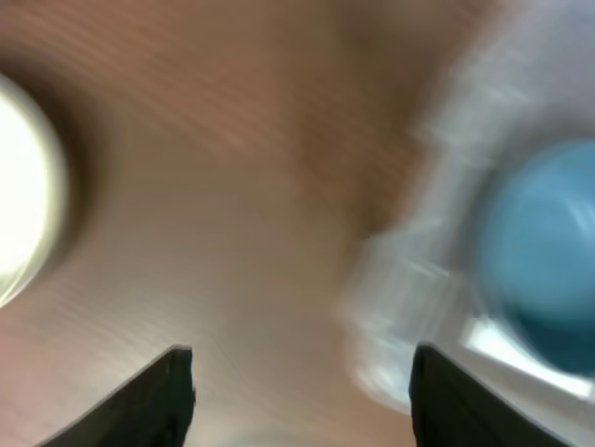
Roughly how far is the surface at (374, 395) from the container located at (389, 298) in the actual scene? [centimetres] Just about 8.2 centimeters.
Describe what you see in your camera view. A blurry close-up of a brown surface with a white rounded object at the left edge, a clear plastic container with something blue at the right, and two dark gripper fingers at the bottom.
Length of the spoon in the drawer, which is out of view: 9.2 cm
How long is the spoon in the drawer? 9.2 cm
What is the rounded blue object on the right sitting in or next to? A clear, see-through plastic container
